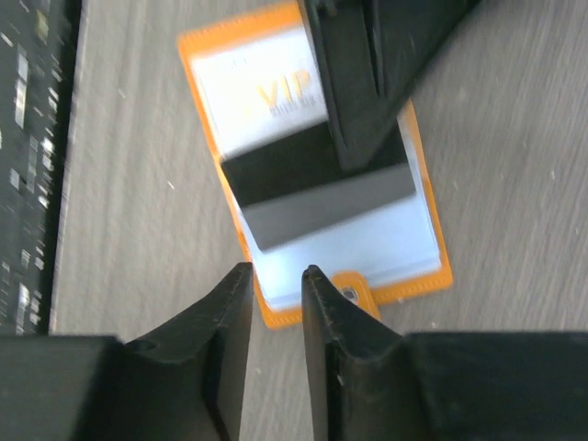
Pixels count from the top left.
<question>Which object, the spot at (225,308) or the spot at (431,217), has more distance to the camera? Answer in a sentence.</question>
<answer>The spot at (431,217) is further away.</answer>
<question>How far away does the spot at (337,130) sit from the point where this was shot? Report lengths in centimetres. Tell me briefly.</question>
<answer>Roughly 17.4 cm.</answer>
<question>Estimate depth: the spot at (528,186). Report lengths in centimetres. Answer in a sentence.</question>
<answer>Its depth is about 20.7 cm.</answer>
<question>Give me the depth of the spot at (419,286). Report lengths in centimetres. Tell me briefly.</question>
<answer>20.8 cm, roughly.</answer>
